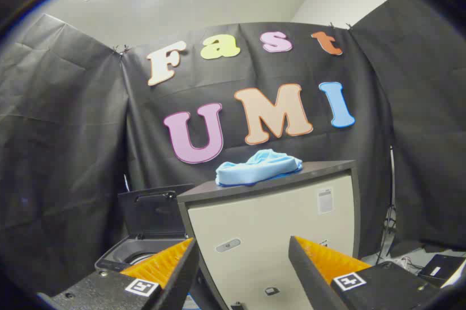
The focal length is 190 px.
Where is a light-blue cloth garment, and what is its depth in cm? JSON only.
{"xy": [271, 164], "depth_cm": 34.3}
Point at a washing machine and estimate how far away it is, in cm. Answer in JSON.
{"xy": [148, 212], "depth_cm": 63.9}
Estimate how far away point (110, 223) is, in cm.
60.9
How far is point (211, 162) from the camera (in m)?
0.833
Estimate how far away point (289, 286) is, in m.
0.336
